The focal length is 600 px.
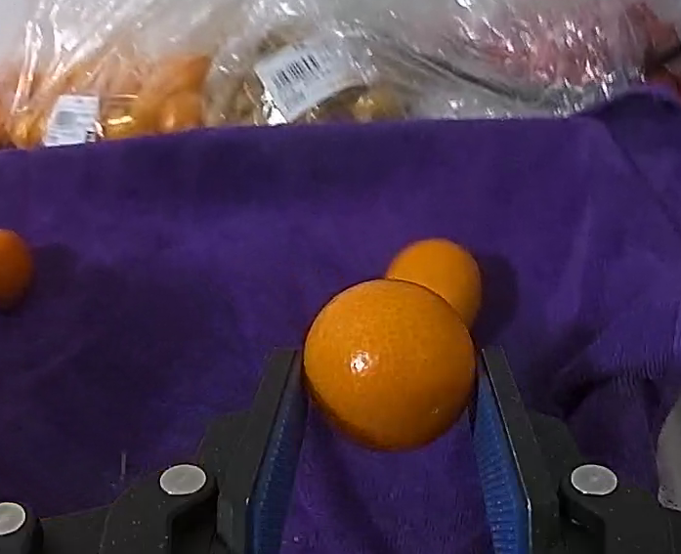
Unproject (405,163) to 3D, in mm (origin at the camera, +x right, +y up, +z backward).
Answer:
(26, 44, -232)

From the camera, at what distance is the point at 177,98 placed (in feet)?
1.046

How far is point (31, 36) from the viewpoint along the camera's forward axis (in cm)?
35.8

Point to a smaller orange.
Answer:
(389,364)

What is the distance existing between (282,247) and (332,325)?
13.5 cm

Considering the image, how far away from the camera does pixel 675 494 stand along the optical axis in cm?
14.4

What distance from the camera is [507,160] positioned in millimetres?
214

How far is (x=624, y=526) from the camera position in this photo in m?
0.066

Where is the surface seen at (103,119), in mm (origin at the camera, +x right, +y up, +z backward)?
(-138, 87, -318)

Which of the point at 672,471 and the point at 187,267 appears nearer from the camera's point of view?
the point at 672,471

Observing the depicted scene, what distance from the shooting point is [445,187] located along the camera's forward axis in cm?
22.6

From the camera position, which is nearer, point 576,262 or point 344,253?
point 576,262

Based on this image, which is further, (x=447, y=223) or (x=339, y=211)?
(x=339, y=211)

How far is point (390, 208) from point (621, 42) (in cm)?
12.0

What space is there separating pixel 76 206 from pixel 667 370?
0.908 ft

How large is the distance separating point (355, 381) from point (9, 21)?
0.474 m

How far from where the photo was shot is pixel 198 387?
0.207 meters

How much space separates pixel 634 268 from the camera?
0.149 m
